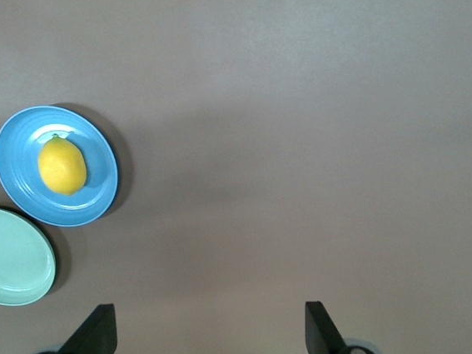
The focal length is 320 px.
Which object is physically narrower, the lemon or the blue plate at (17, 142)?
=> The lemon.
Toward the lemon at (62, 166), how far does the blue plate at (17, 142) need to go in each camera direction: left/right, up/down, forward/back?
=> Right 9.5 centimetres, down 4.0 centimetres, back 4.2 centimetres.
